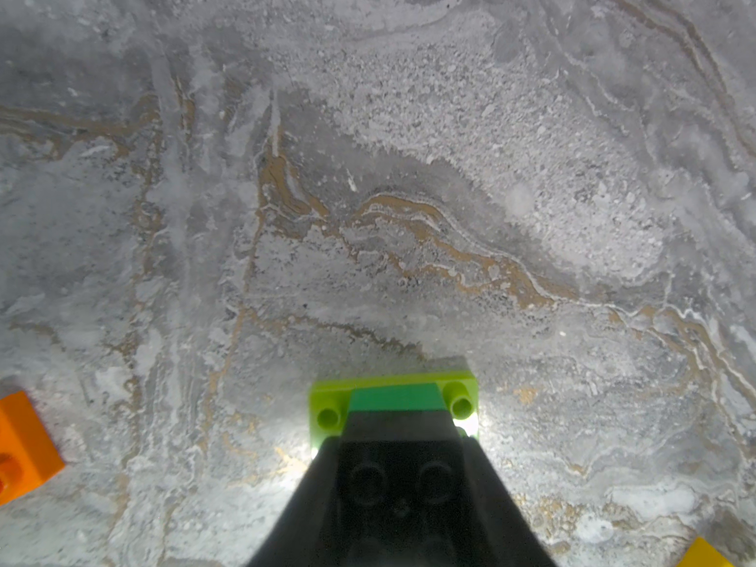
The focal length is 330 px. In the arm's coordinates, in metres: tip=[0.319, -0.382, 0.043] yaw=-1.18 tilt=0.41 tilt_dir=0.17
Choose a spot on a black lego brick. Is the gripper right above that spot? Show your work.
Black lego brick: at (399, 482)
Where the gripper would land: (402, 456)
Error right in the image ≈ -0.002 m
Error up in the image ≈ 0.003 m
Image right, in the arm's axes = (cos(yaw), sin(yaw)) = (cos(-1.18), sin(-1.18)) = (0.381, -0.925)
Image up, in the arm's axes = (-sin(yaw), cos(yaw)) = (0.925, 0.381)
Move = error right × image right + error up × image up = -0.002 × (0.381, -0.925) + 0.003 × (0.925, 0.381) = (0.002, 0.003) m
New position = tip + move = (0.319, -0.382) + (0.002, 0.003) = (0.321, -0.379) m
Distance to move = √(0.002² + 0.003²) = 0.004 m
Lined up (within 0.02 m)? 0.004 < 0.02, so yes
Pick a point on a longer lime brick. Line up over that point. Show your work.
Longer lime brick: at (462, 395)
Where the gripper would land: (402, 456)
Error right in the image ≈ 0.024 m
Error up in the image ≈ 0.008 m
Image right, in the arm's axes = (cos(yaw), sin(yaw)) = (cos(-1.18), sin(-1.18)) = (0.381, -0.925)
Image up, in the arm's axes = (-sin(yaw), cos(yaw)) = (0.925, 0.381)
Move = error right × image right + error up × image up = 0.024 × (0.381, -0.925) + 0.008 × (0.925, 0.381) = (0.017, -0.019) m
New position = tip + move = (0.319, -0.382) + (0.017, -0.019) = (0.336, -0.401) m
Distance to move = √(0.017² + (-0.019)²) = 0.025 m
Lined up to begin with (within 0.02 m)? 0.025 ≥ 0.02, so no
